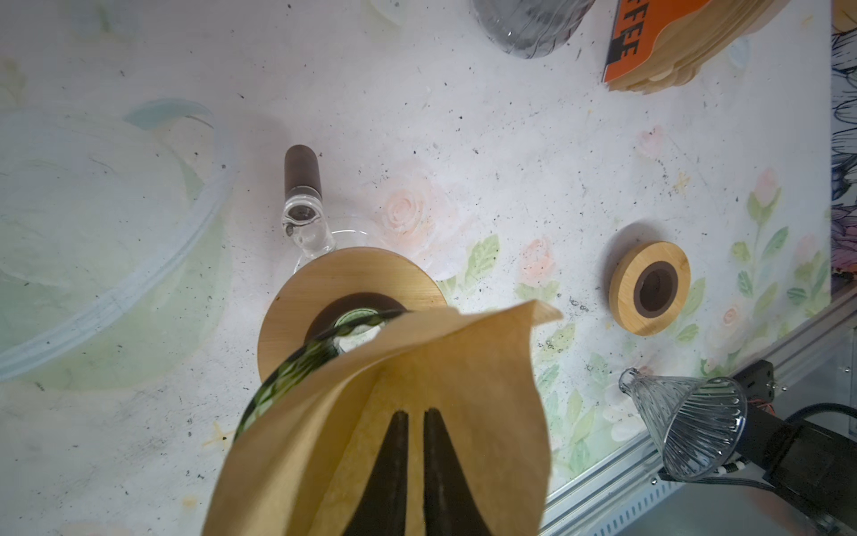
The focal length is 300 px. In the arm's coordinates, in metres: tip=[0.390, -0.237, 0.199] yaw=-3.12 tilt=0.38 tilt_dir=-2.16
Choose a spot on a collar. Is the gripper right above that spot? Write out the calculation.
Collar: at (324, 282)
Spot straight below the gripper: (368, 283)
Error right in the picture: about -0.029 m
Error up in the picture: about 0.031 m
Picture right, in the arm's axes = (cos(yaw), sin(yaw)) = (cos(-3.12), sin(-3.12)) = (-1.000, -0.022)
Picture up, in the arm's axes = (-sin(yaw), cos(yaw)) = (0.022, -1.000)
Move = error right * picture right + error up * picture up = -0.029 * (-1.000, -0.022) + 0.031 * (0.022, -1.000) = (0.030, -0.030) m
New position = tip + move = (0.390, -0.237) + (0.030, -0.030) = (0.420, -0.267) m
Length of the move = sqrt(0.030^2 + (-0.030)^2) = 0.042 m
Lined up (within 0.02 m)? 0.042 >= 0.02, so no
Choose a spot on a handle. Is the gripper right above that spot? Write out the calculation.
Handle: at (300, 168)
Spot straight below the gripper: (368, 283)
Error right in the picture: about -0.044 m
Error up in the picture: about 0.086 m
Picture right, in the arm's axes = (cos(yaw), sin(yaw)) = (cos(-3.12), sin(-3.12)) = (-1.000, -0.022)
Picture up, in the arm's axes = (-sin(yaw), cos(yaw)) = (0.022, -1.000)
Move = error right * picture right + error up * picture up = -0.044 * (-1.000, -0.022) + 0.086 * (0.022, -1.000) = (0.046, -0.085) m
New position = tip + move = (0.390, -0.237) + (0.046, -0.085) = (0.436, -0.322) m
Length of the move = sqrt(0.046^2 + (-0.085)^2) = 0.097 m
Lined up (within 0.02 m)? 0.097 >= 0.02, so no
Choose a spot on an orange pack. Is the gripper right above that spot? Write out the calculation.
Orange pack: at (650, 32)
Spot straight below the gripper: (368, 283)
Error right in the picture: about 0.240 m
Error up in the picture: about 0.203 m
Picture right, in the arm's axes = (cos(yaw), sin(yaw)) = (cos(-3.12), sin(-3.12)) = (-1.000, -0.022)
Picture up, in the arm's axes = (-sin(yaw), cos(yaw)) = (0.022, -1.000)
Move = error right * picture right + error up * picture up = 0.240 * (-1.000, -0.022) + 0.203 * (0.022, -1.000) = (-0.236, -0.208) m
New position = tip + move = (0.390, -0.237) + (-0.236, -0.208) = (0.154, -0.445) m
Length of the move = sqrt((-0.236)^2 + (-0.208)^2) = 0.315 m
Lined up (within 0.02 m)? 0.315 >= 0.02, so no
